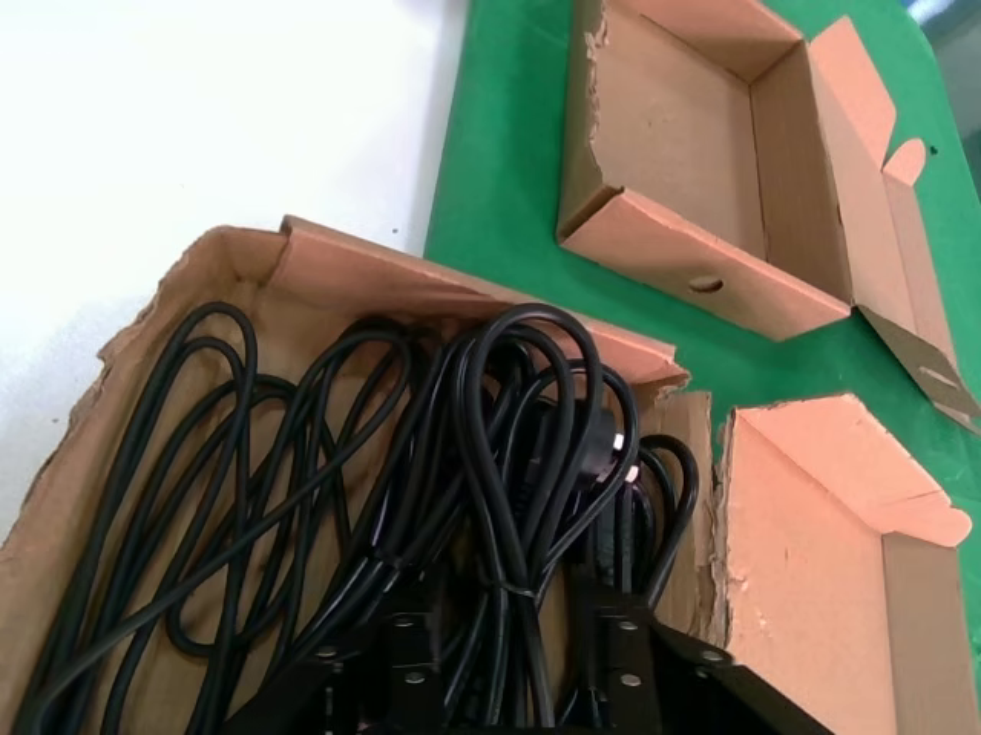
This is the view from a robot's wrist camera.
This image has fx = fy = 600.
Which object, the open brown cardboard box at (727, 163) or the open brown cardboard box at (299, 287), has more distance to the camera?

The open brown cardboard box at (727, 163)

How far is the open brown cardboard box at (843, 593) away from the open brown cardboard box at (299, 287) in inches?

About 12.7 inches

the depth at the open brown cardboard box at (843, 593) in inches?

About 12.8 inches

